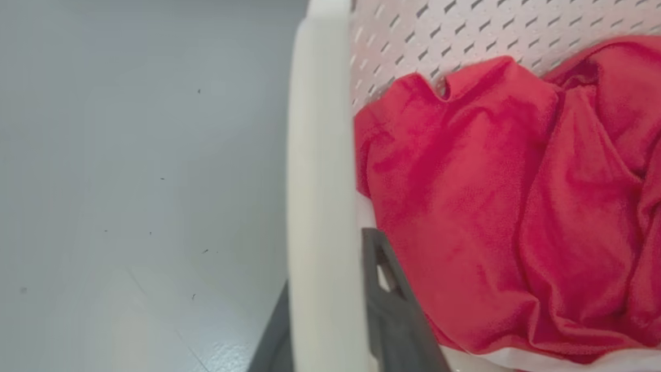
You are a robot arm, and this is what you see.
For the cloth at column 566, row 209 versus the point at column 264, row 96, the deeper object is the point at column 264, row 96.
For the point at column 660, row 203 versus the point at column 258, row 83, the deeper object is the point at column 258, row 83.
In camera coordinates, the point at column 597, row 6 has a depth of 19.1cm.
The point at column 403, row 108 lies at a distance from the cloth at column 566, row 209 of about 9.3cm.
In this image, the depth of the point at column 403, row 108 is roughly 19.5cm.
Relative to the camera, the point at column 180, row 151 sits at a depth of 21.5cm.
